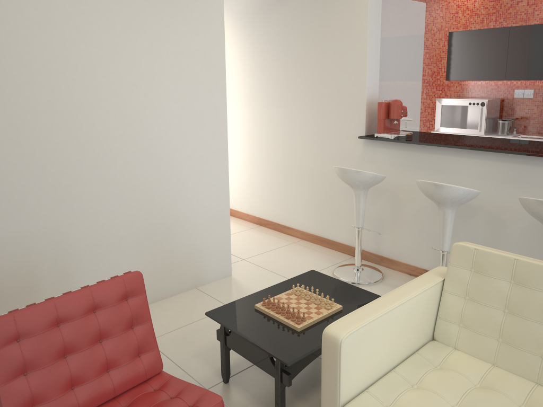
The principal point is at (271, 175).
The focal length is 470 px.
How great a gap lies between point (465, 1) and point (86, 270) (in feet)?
19.8

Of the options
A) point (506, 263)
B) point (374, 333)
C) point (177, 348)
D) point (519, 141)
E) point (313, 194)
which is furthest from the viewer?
point (313, 194)

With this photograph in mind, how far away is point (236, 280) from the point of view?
13.6ft

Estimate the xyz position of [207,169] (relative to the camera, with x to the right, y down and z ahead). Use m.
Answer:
(-0.53, -0.05, 3.89)

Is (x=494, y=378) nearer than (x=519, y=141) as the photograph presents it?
Yes

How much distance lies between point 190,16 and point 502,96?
4689 mm

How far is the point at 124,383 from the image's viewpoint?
7.01 ft

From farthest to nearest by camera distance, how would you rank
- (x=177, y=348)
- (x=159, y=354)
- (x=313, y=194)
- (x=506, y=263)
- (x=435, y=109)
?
1. (x=435, y=109)
2. (x=313, y=194)
3. (x=177, y=348)
4. (x=159, y=354)
5. (x=506, y=263)

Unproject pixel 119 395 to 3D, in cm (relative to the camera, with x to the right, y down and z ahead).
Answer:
(-69, 100, 213)

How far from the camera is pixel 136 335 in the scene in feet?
7.32

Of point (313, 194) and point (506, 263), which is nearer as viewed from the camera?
point (506, 263)

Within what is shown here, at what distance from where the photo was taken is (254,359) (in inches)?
97.4

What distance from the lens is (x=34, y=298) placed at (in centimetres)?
310

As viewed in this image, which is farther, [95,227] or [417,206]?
[417,206]

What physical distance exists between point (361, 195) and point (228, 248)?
126cm

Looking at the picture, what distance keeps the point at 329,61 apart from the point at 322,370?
10.7ft

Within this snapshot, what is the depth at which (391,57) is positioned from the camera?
4.75m

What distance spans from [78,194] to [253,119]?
2.67 metres

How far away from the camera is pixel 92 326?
208cm

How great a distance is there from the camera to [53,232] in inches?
123

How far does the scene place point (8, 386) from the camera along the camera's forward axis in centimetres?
184

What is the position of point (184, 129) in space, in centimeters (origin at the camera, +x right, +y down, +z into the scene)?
(-68, -36, 369)

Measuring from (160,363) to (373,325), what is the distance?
3.49ft
